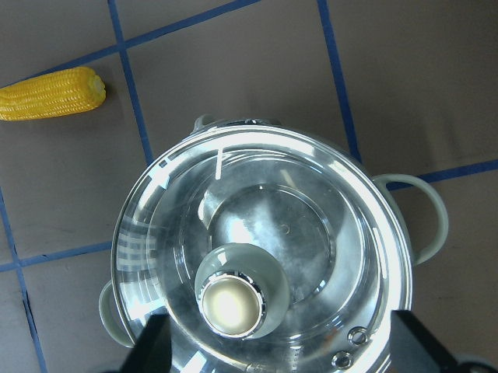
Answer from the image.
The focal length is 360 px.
Cutting the print down the middle and keeping only the left piece, would you still have most of the corn?
yes
Which sits closer to the frame's right border: the lid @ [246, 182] or the corn?
the lid
